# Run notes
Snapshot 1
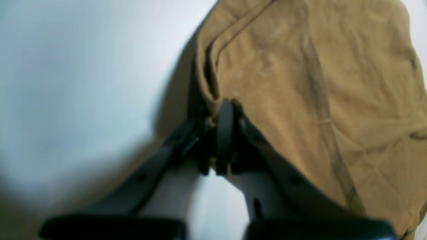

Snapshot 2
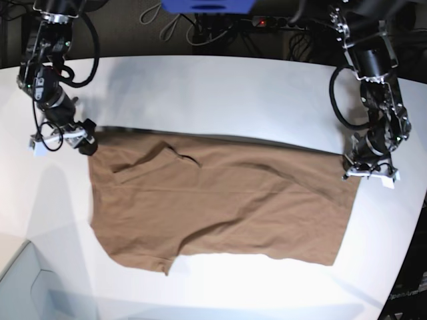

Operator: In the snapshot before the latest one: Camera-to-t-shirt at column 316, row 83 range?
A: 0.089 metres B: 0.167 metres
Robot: B
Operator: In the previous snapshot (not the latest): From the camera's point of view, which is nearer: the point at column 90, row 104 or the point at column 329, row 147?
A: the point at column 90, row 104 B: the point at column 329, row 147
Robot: A
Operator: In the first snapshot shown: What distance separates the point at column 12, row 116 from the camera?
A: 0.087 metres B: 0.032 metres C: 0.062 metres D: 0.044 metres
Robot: A
